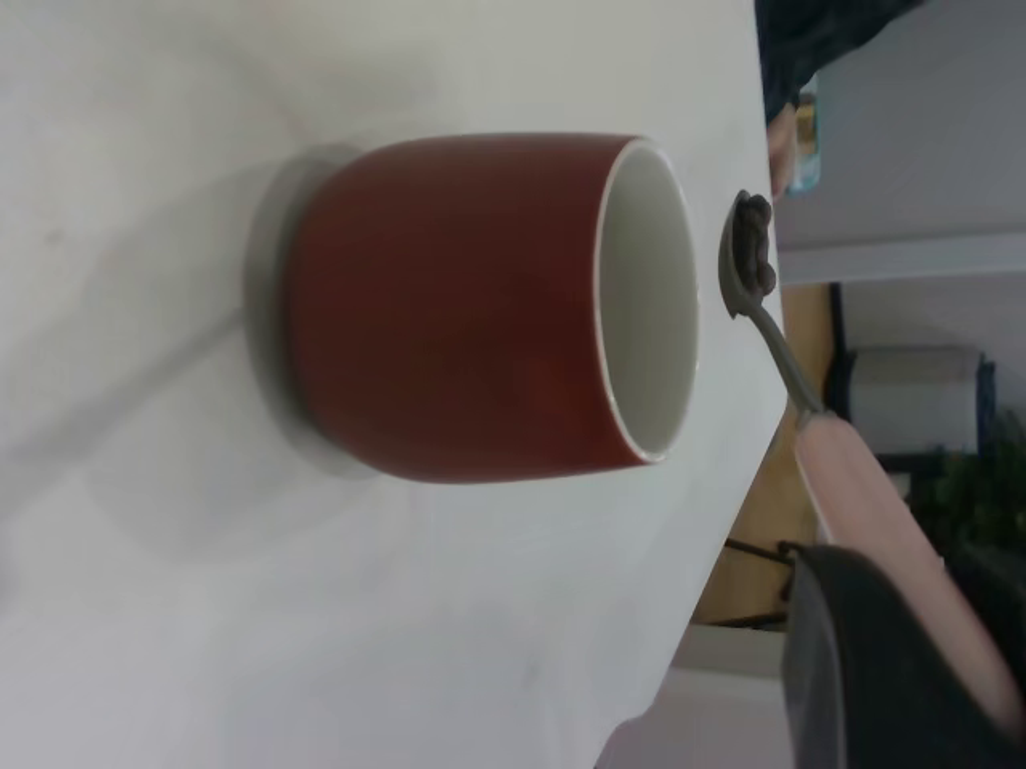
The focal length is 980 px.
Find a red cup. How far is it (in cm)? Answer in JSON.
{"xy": [465, 305], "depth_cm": 22.0}
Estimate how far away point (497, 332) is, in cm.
21.8
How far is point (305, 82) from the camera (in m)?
0.27
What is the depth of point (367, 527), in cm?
28.8
